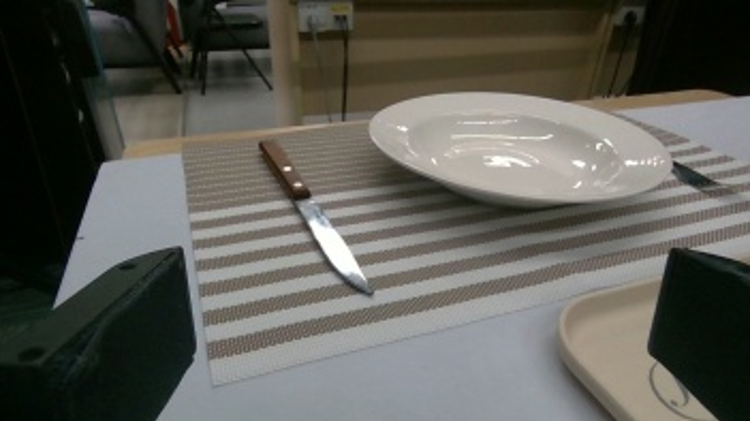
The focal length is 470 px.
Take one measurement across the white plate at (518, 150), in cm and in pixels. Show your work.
Physical size ≈ 20.2 cm
Edges: (371, 132), (670, 169)
Size in pixels = √((670 − 371)² + (169 − 132)²) = 301 px
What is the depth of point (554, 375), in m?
0.198
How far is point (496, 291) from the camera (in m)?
0.245
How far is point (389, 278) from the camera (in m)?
0.251
